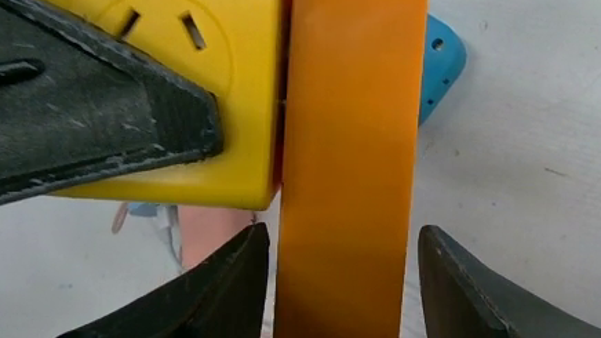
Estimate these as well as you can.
Q1. How far is the orange block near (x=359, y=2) in front of your fingers, counting only the gripper's forward direction?
A1. 20 millimetres

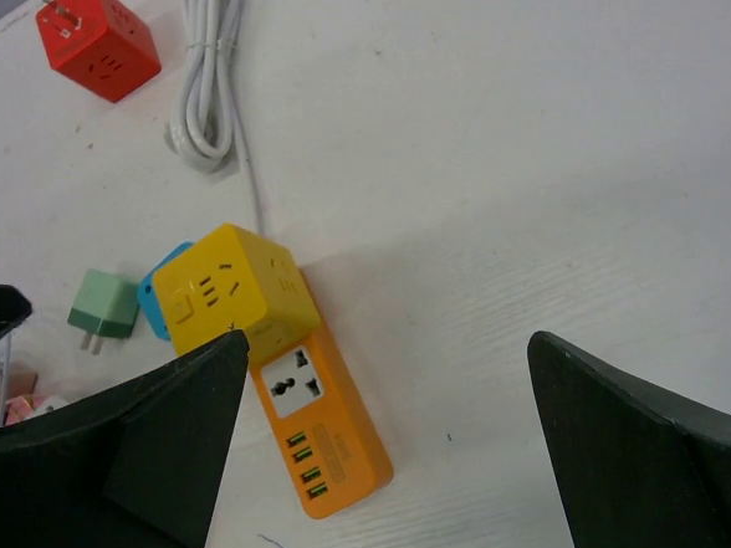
Q2. How far is the yellow socket block in front of your fingers, counting only the gripper's forward direction?
(A) 347 millimetres
(B) 79 millimetres
(C) 165 millimetres
A2. (B)

